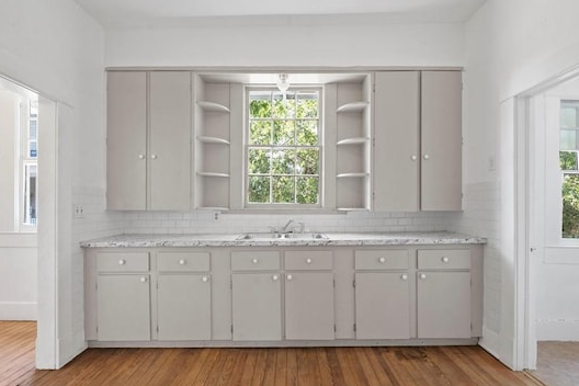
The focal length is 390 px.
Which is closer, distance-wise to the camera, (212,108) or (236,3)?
(236,3)

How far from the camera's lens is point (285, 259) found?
3.40m

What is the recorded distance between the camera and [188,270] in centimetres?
338

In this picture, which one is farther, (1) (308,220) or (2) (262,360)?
(1) (308,220)

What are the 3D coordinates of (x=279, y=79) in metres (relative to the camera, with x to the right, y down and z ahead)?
(-0.10, -1.11, 3.88)

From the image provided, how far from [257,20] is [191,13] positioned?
0.59 metres

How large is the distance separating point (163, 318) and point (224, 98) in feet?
7.38

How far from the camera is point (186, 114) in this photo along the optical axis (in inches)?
147

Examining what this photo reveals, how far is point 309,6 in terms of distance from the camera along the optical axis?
3.39 m

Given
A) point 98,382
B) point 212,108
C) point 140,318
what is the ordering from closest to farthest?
1. point 98,382
2. point 140,318
3. point 212,108

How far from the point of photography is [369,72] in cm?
377

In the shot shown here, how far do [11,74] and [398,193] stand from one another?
3.17 metres

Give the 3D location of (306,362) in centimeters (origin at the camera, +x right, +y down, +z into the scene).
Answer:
(13, 134, 310)

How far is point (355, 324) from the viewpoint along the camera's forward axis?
11.1 ft

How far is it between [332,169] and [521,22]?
6.50ft

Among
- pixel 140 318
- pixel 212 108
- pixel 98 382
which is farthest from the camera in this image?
pixel 212 108

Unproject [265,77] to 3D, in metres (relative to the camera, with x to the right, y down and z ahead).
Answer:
(-0.23, -1.14, 3.92)

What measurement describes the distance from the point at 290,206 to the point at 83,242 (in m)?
1.97

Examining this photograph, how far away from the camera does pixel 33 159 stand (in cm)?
431

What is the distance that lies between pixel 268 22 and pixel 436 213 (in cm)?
252

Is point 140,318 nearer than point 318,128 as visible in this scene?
Yes

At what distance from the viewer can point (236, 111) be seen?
13.6 ft

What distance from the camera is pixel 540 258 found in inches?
147
